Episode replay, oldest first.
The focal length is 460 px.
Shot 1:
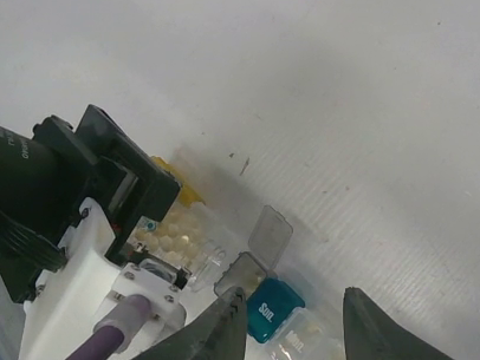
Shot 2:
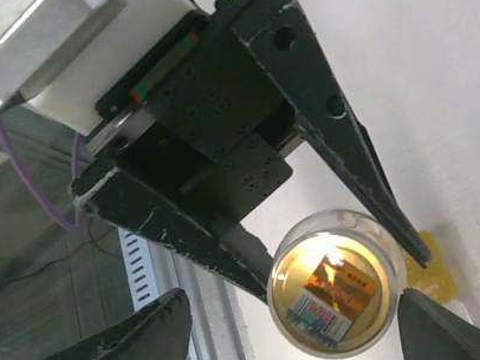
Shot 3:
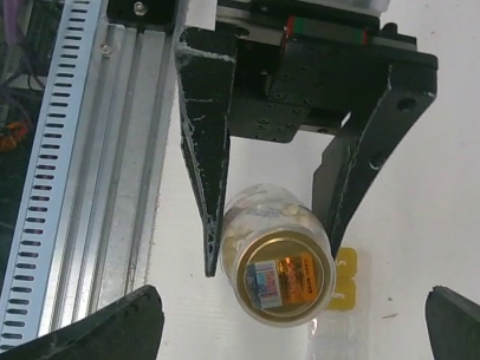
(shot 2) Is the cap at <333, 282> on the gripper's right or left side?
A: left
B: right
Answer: B
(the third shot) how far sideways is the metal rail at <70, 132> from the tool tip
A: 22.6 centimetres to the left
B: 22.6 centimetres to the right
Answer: A
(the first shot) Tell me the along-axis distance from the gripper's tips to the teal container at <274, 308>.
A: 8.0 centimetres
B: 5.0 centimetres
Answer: A
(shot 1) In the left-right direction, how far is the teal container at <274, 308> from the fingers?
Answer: 1.5 centimetres to the left
